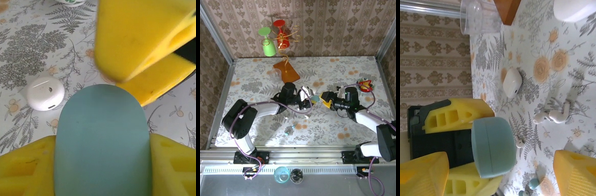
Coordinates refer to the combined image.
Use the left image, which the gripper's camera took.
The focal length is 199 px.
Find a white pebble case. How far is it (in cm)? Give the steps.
Position in the image: (43, 94)
Edges: (26, 93), (64, 93)
Size in pixels = 64 - 26 = 38 px
Physical size ≈ 4.7 cm
Depth = focal length × physical size / size in pixels = 199 × 4.7 / 38 = 24.6 cm
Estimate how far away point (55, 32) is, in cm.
35.9
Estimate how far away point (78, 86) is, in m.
0.274
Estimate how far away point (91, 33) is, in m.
0.354
